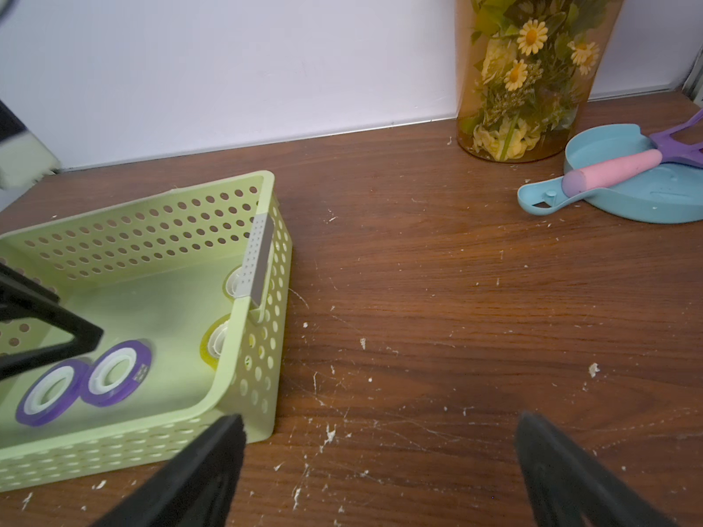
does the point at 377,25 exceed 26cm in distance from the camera yes
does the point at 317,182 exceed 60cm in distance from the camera no
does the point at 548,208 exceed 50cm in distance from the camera no
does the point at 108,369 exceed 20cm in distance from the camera yes
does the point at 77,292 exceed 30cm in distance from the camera yes
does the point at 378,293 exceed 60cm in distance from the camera no
